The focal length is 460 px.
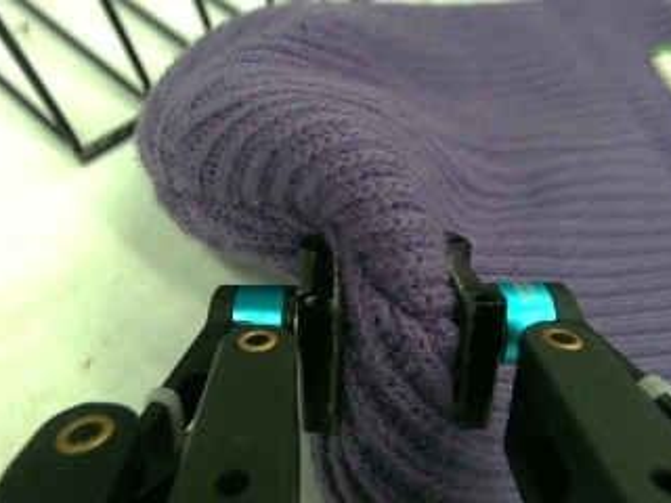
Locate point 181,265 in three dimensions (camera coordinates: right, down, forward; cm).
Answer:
(-4.6, 0.4, 13.6)

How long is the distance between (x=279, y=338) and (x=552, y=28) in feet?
0.627

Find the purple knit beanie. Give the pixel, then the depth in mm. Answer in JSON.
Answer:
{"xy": [539, 158], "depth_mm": 143}

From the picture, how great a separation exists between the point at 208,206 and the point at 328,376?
49 mm

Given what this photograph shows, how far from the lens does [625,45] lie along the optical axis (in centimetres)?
19.2

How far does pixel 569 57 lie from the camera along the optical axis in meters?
0.182

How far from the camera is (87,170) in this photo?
0.150 meters

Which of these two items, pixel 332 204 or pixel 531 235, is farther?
pixel 531 235

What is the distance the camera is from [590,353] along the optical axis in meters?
0.066

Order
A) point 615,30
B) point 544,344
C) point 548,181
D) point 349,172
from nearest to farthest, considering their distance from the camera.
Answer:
1. point 544,344
2. point 349,172
3. point 548,181
4. point 615,30

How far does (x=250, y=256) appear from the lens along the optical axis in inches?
4.24

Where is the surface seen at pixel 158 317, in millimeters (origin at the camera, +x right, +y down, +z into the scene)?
(-49, 18, 127)

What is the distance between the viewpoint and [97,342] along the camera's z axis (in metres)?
0.121

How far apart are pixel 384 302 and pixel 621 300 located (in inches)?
2.66

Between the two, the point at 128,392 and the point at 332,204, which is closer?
the point at 332,204

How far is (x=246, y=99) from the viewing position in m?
0.097

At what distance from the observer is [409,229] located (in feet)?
0.279

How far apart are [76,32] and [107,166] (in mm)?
76
